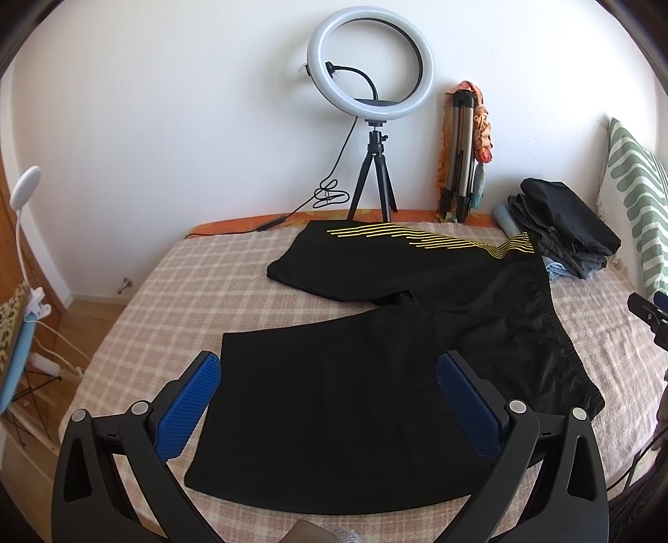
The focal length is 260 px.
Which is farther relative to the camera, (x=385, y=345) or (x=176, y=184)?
(x=176, y=184)

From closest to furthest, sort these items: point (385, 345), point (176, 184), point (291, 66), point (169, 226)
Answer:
1. point (385, 345)
2. point (291, 66)
3. point (176, 184)
4. point (169, 226)

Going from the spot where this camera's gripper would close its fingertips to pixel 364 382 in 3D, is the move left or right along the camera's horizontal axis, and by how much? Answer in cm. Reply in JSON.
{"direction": "right", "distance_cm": 3.6}

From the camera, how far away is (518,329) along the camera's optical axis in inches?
10.58

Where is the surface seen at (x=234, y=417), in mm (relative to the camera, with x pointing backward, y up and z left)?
(-223, -145, 98)

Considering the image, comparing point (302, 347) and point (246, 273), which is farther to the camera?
point (246, 273)

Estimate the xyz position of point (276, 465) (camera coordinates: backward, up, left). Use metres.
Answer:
(-0.184, -0.172, 0.048)

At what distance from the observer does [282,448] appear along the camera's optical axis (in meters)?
0.198

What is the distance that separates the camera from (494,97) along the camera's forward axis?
15.06 inches

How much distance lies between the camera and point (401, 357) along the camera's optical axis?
0.260m

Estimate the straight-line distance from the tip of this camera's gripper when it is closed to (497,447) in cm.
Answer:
9.5

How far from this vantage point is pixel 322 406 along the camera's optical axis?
9.08 inches

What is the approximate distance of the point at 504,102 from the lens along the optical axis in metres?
0.384

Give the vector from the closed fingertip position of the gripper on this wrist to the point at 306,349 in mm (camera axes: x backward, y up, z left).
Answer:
(-152, -48, 26)

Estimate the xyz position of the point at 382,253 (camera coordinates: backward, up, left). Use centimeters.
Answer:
(-42.7, 3.9, -8.9)

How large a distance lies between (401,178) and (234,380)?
20.48 inches

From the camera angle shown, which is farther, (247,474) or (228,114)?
(228,114)

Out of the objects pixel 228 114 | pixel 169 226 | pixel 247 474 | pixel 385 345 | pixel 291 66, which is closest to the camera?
pixel 247 474

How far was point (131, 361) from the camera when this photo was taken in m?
0.288

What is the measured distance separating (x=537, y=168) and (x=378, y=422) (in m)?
0.704

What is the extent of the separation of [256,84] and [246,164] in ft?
0.642

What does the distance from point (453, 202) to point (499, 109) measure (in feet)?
0.882

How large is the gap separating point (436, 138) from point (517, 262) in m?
0.318

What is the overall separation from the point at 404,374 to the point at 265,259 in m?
0.315

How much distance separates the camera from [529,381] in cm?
21.0

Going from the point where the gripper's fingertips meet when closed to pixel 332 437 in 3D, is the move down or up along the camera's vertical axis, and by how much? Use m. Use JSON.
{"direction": "down", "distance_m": 0.114}

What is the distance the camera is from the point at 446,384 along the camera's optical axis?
9.4 centimetres
